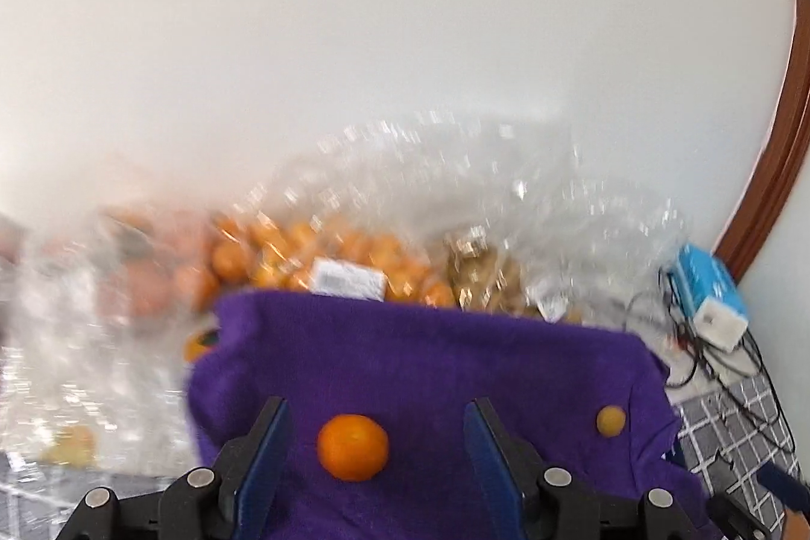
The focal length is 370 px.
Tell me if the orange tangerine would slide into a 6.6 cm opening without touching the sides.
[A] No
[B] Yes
B

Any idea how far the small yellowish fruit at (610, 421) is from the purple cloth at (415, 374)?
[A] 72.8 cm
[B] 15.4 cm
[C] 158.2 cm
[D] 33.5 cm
B

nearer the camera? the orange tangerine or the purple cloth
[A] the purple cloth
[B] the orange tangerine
B

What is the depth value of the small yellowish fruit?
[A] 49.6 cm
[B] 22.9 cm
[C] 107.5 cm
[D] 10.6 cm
B

